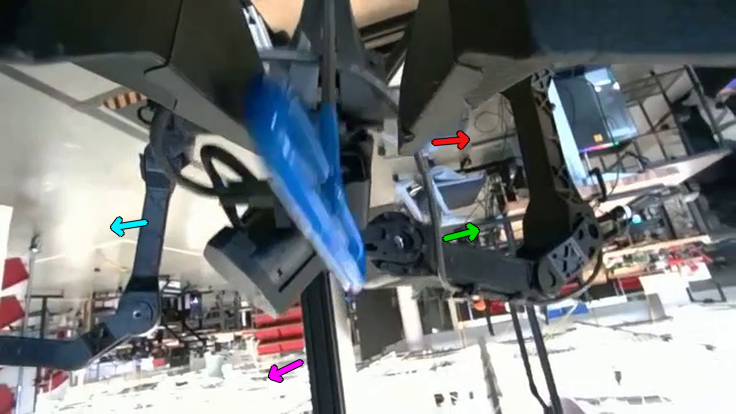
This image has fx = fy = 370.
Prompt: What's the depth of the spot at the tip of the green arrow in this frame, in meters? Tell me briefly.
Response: 2.1m or so.

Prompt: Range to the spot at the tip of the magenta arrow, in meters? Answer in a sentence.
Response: It's 3.7m away.

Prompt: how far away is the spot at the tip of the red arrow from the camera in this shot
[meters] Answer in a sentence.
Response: Its depth is about 3.0m.

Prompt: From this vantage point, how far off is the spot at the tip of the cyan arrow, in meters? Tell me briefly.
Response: 3.4m from the camera.

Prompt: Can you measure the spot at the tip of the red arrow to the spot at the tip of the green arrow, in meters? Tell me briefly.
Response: 1.1m or so.

